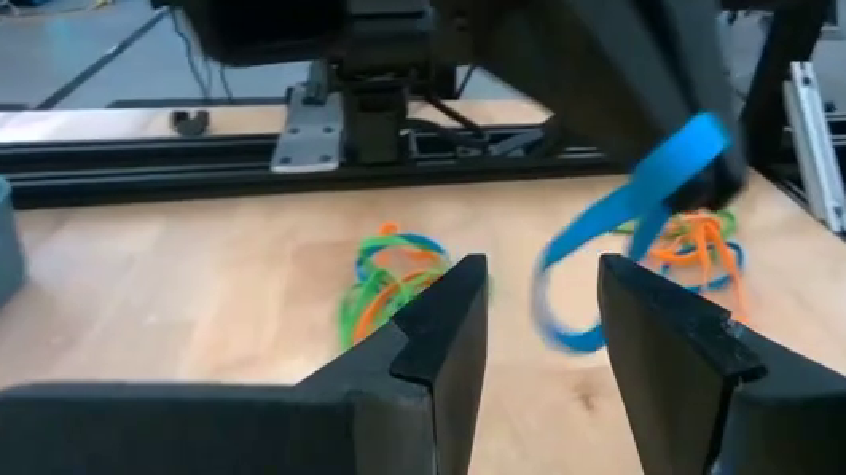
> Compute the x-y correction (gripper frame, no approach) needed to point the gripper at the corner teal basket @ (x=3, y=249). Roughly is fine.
0.30 meters left, 0.07 meters down
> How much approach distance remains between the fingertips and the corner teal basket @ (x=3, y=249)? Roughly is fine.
0.17 meters
